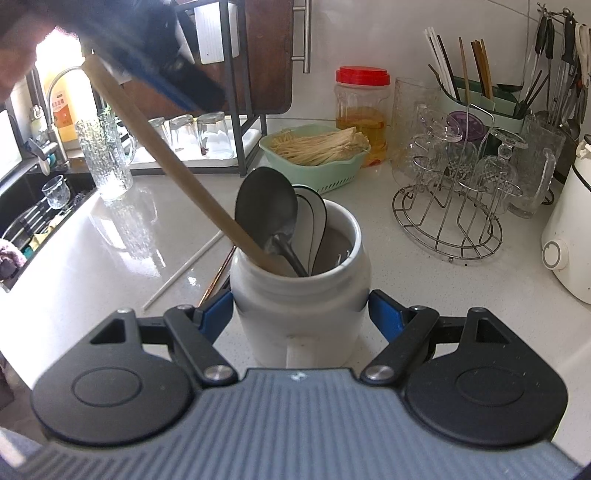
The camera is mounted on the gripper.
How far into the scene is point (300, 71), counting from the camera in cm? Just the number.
45.1
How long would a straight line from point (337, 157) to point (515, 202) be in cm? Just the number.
29.7
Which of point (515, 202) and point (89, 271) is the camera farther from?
point (515, 202)
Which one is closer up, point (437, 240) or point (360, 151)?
point (437, 240)
